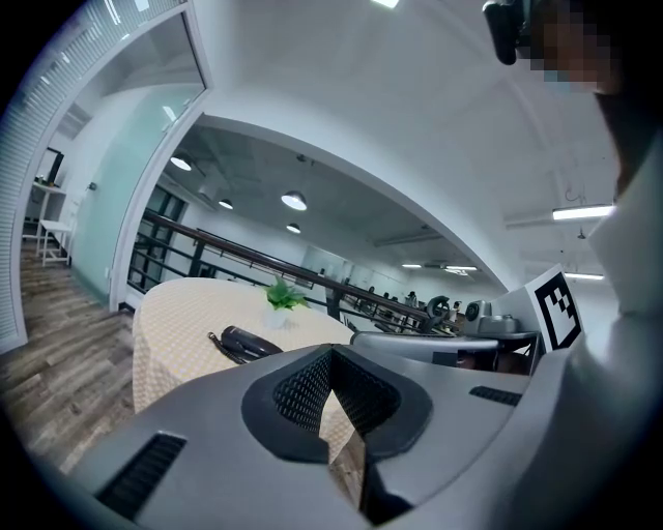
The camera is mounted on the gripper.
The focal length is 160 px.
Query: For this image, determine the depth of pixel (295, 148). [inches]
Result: That's 53.5 in.
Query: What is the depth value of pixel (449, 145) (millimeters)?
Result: Maybe 1693 mm.
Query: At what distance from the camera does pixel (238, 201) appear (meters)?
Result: Estimated at 5.504 m.
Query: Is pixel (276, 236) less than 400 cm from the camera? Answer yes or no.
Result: No.
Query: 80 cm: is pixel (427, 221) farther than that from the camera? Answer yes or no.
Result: Yes.
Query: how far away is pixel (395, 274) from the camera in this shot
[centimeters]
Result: Approximately 661.2 cm.
